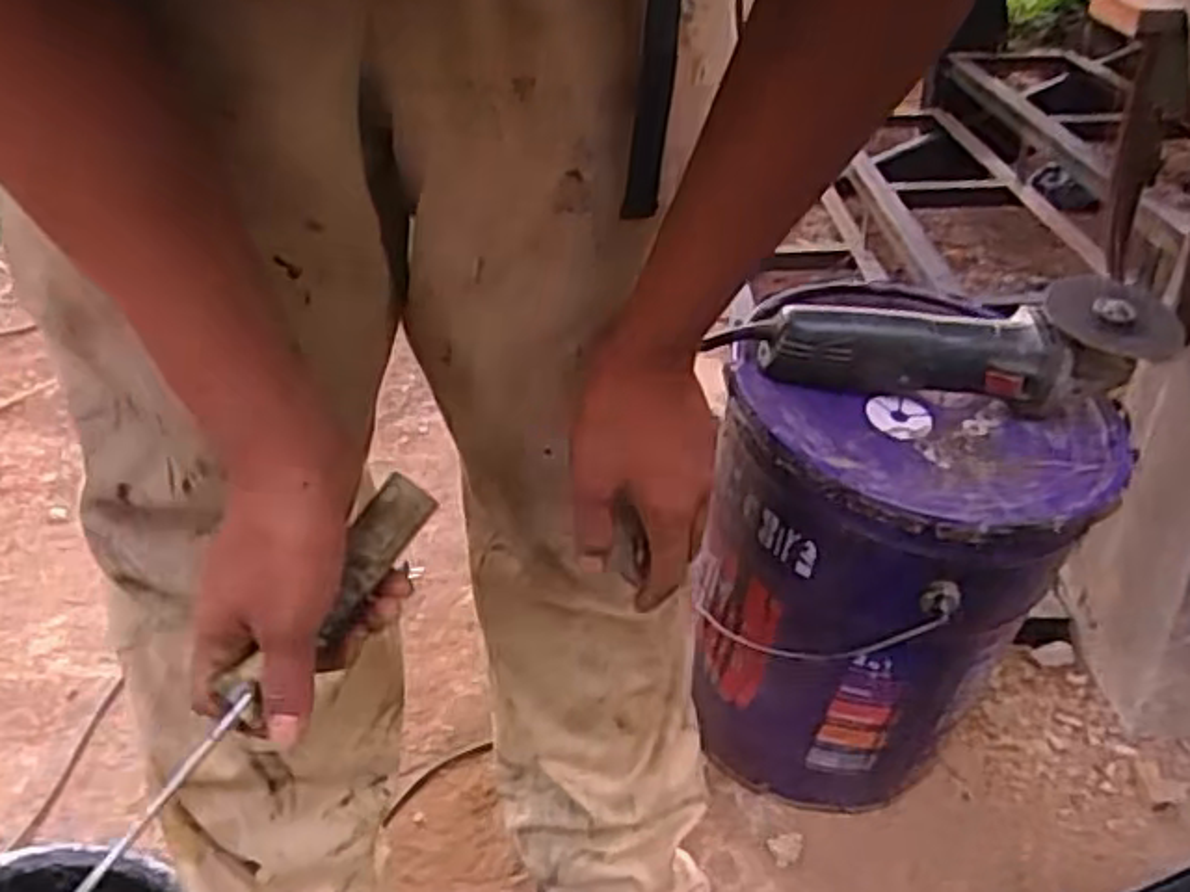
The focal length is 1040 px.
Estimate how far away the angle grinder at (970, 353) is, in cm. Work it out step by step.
Opposite edges: (765, 372), (1183, 329)
Actual size ≈ 32.2 cm
Size in pixels = √((1183 − 765)² + (372 − 329)²) = 420 px
Depth = focal length × actual size ÷ size in pixels = 1040 × 32.2 ÷ 420 = 79.7 cm
